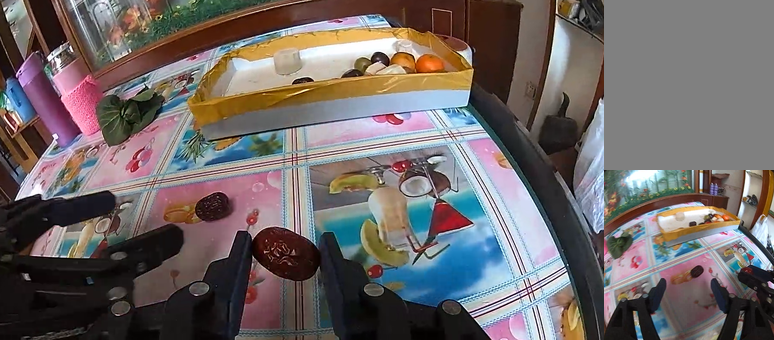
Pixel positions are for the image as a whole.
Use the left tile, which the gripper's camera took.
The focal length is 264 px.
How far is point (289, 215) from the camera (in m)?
0.188
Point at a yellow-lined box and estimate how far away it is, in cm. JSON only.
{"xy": [330, 97], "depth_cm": 22.8}
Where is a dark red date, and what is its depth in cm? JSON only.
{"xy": [287, 258], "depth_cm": 11.1}
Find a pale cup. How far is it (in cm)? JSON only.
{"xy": [287, 62], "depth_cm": 34.6}
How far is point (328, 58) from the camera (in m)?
0.359
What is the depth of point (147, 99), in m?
0.375
